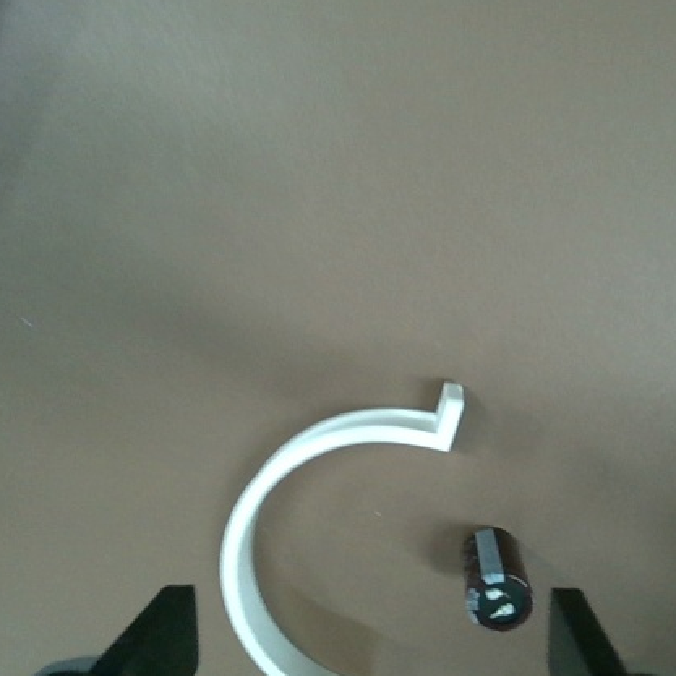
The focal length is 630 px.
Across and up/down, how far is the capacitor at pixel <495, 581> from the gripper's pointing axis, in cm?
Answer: 4.6 cm to the right and 3.0 cm down.
